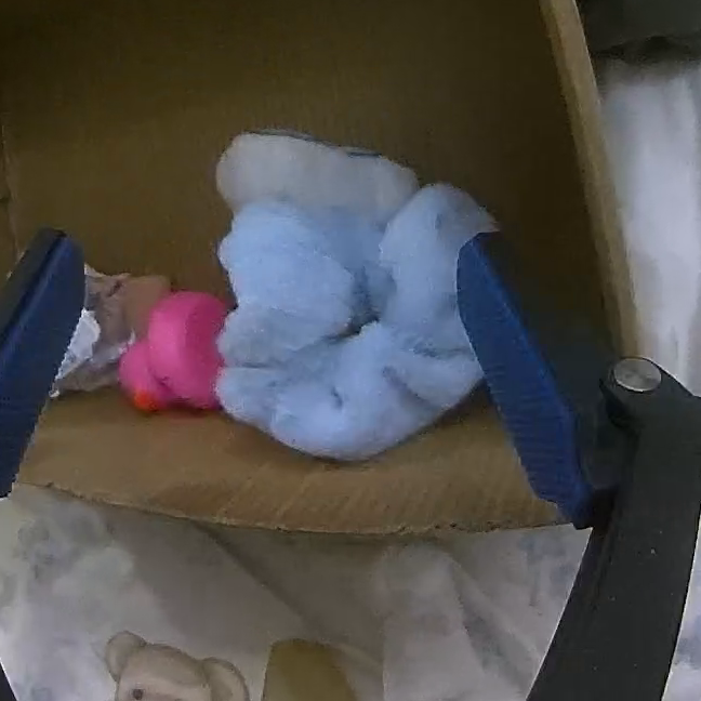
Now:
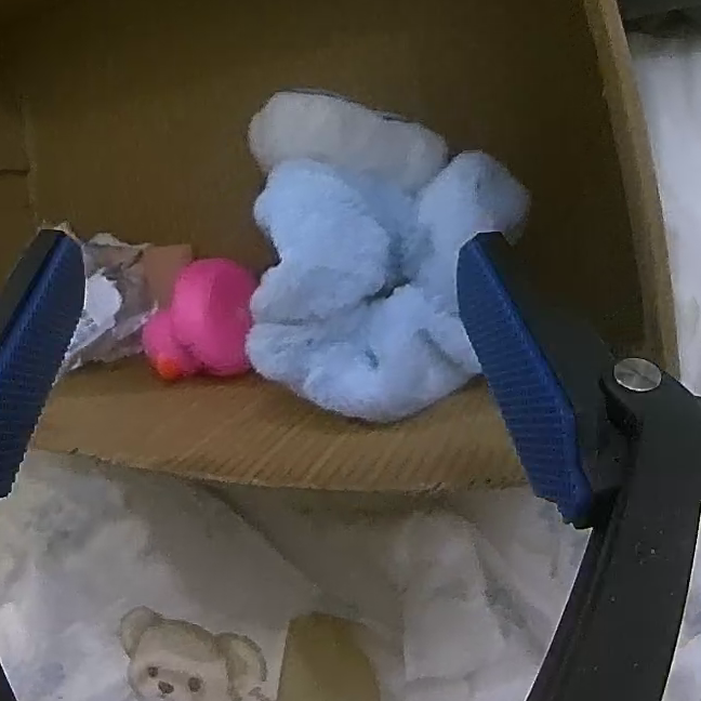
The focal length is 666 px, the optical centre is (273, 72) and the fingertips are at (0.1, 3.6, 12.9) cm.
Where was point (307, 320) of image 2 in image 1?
[269, 364]
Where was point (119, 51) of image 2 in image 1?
[96, 81]
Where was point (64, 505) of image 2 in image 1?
[49, 532]
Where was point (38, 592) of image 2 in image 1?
[26, 616]
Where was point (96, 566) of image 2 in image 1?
[82, 591]
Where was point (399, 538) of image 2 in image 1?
[376, 571]
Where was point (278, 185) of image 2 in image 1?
[241, 228]
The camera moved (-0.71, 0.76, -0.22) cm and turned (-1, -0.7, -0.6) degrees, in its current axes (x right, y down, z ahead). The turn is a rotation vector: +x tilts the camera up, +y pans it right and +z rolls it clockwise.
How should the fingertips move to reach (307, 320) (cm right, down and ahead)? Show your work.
Match in image 1: (269, 364)
Lens distortion: too large to triangulate
Depth ≈ 16.6 cm
Right of the camera ≈ 0.9 cm
Down from the camera ≈ 6.5 cm
Offset = (right, down, depth) - fingertips = (0.9, 6.5, 16.6) - (0.1, 3.6, 12.9) = (0.8, 2.9, 3.7) cm
Between the fingers? no
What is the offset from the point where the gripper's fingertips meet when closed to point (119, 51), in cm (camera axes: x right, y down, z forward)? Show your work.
Match in image 1: (96, 81)
Lens distortion: small
Corrected for the turn = (96, 81) rotated by (1, 0.7, 0.6) degrees = (105, 68)
Shift in y = 68 - 51 = 17 px
Pixels from centre = 68 - 72 = -4 px
Depth = (focal length × move down - pixels from centre × move ahead) / shift = (666 × 0.76 - (-4) × (-0.22)) / 17 = (506.16 - 0.88) / 17 = 505.28 / 17 = 29.7 cm
Right of the camera = (x - centre x) × depth / focal length = (119 - 273) × 29.7 / 666 = -6.9 cm
Down from the camera = (y - centre y) × depth / focal length = (51 - 72) × 29.7 / 666 = -0.9 cm
Offset = (right, down, depth) - fingertips = (-6.9, -0.9, 29.7) - (0.1, 3.6, 12.9) = (-7.0, -4.5, 16.8) cm
Between the fingers? no
